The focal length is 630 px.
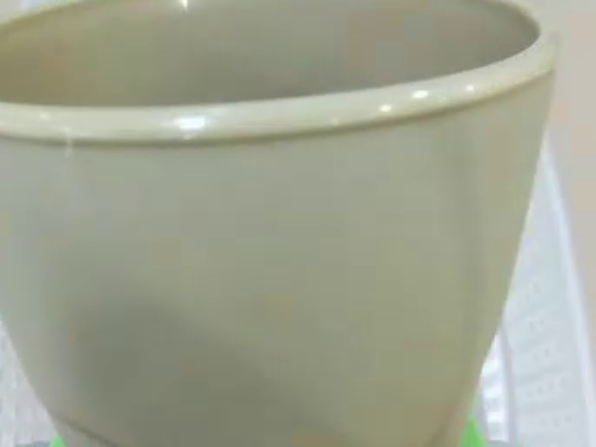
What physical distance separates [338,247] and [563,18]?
1.133 feet

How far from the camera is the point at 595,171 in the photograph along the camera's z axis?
0.294 m

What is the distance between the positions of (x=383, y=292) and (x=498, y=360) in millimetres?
222

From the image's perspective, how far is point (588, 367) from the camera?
177 millimetres

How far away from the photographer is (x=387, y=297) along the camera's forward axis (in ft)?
0.202

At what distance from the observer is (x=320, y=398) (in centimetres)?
6.7

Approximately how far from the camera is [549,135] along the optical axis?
0.306 metres

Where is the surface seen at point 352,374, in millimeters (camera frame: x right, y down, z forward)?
(6, 16, 66)

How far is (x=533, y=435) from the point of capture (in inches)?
9.40

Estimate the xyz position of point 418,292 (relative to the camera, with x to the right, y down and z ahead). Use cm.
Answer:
(1.2, 0.7, 6.3)

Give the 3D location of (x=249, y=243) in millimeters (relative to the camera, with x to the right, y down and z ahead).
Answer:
(-4, 2, 54)

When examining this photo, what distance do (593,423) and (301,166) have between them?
16.4 centimetres

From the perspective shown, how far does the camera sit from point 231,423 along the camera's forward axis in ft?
0.221

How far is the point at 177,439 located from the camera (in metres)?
0.070

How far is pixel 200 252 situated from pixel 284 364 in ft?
0.052

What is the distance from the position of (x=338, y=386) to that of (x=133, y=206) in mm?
30

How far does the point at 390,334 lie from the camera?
65 millimetres
